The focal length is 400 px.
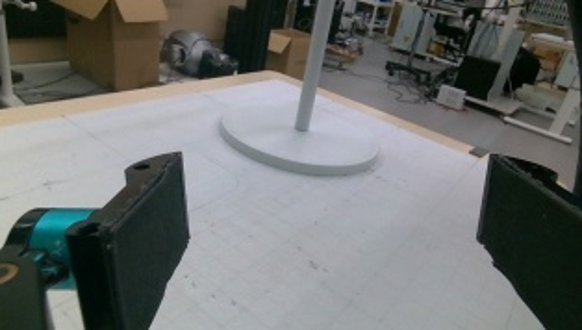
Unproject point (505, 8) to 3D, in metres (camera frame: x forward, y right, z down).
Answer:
(3.396, 1.843, -1.349)

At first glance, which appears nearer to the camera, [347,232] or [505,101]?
[347,232]

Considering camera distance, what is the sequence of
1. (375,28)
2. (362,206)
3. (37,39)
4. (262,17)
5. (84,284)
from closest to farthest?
(84,284) → (362,206) → (262,17) → (37,39) → (375,28)

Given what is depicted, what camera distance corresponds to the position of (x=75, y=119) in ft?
1.50

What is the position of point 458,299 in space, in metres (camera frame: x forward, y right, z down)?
(0.307, 0.129, 0.103)

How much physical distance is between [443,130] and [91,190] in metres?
2.62

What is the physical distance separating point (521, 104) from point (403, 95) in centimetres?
110.1

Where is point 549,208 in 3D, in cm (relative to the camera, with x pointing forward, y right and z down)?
(7.7, 5.0, 0.8)

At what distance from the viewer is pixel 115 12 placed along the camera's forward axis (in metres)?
2.01

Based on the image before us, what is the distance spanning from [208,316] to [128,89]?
223.3cm

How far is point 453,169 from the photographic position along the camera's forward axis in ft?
1.75

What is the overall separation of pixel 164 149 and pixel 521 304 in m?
0.36

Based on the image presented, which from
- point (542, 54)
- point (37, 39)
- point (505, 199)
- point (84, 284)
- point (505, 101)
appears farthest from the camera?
point (542, 54)

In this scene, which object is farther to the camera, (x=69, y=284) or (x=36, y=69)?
(x=36, y=69)

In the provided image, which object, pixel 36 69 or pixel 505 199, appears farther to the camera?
pixel 36 69

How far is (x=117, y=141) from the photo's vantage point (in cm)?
43.0

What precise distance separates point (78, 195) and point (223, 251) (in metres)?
0.13

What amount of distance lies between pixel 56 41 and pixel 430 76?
289.4 centimetres

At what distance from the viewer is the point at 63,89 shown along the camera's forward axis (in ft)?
7.04

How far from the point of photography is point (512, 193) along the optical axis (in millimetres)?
88

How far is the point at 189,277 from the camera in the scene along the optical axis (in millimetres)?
278

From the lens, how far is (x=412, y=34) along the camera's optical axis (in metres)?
3.96

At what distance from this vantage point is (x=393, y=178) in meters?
0.47
